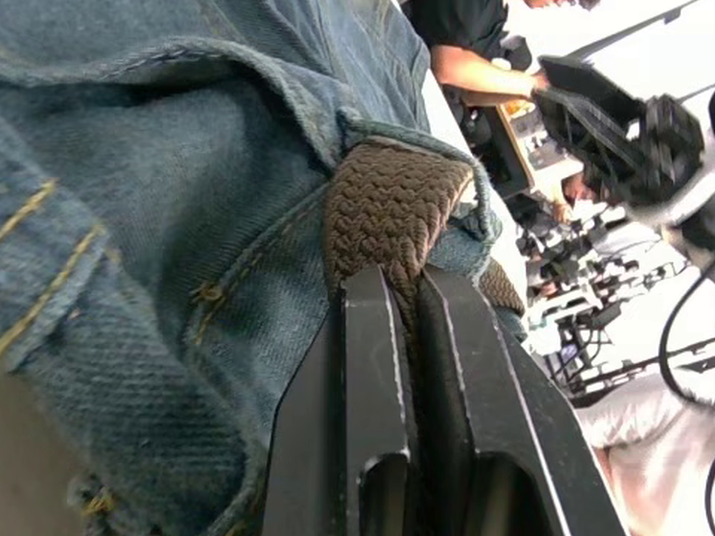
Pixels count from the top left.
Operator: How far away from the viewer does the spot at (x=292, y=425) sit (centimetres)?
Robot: 6.4 centimetres
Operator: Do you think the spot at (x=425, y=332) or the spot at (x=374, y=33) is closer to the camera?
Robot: The spot at (x=425, y=332)
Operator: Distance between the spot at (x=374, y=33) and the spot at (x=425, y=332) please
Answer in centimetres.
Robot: 35.1 centimetres
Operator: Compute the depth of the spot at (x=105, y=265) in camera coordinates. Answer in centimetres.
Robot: 8.6 centimetres
